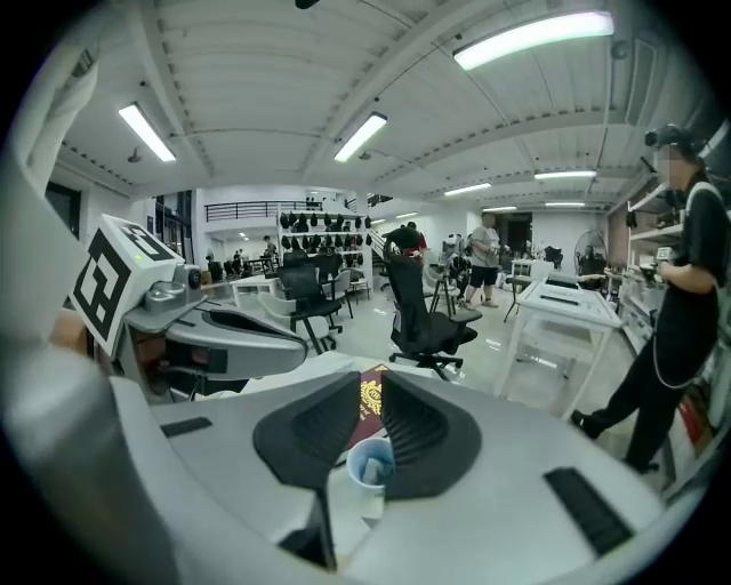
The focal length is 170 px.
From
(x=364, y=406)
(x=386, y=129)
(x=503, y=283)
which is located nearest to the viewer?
(x=364, y=406)

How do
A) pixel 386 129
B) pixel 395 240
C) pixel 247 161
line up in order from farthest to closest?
pixel 247 161 > pixel 386 129 > pixel 395 240

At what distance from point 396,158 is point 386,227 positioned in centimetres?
303.3

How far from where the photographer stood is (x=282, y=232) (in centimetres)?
286.3

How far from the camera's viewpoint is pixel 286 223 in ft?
9.337

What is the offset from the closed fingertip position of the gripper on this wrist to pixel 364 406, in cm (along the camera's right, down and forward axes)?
(-0.6, 17.9, 18.8)

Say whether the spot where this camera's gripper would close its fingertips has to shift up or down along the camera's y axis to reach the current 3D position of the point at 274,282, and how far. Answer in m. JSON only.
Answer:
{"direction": "up", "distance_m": 0.104}

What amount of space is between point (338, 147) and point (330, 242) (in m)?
1.784

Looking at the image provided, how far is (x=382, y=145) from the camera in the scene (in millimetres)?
2512

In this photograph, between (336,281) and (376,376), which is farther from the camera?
(336,281)

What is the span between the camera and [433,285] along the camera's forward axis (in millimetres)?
2298

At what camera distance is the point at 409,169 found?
10.565ft

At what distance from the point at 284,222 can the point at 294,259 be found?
3.991 ft

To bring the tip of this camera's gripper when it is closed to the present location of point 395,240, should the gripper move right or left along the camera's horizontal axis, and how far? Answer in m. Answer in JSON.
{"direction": "right", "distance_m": 0.153}

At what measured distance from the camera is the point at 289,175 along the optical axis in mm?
3200

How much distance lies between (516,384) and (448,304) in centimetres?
129.8

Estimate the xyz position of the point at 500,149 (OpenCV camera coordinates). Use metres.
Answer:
(2.290, -2.439, 2.106)

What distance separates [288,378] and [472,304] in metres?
3.266

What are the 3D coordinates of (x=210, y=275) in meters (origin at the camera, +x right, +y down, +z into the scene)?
(-6.175, -0.416, 5.183)

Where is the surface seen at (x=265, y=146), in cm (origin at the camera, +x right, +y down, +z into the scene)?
(-172.9, -228.8, 207.7)

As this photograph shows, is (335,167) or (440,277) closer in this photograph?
(440,277)

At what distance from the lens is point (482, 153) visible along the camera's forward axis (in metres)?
2.401

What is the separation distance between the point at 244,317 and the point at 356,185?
461.4 cm

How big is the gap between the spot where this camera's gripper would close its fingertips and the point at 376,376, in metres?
0.316

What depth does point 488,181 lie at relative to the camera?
349.6 cm

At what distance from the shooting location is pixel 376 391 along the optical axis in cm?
33.1

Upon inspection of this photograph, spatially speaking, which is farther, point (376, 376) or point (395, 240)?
point (395, 240)
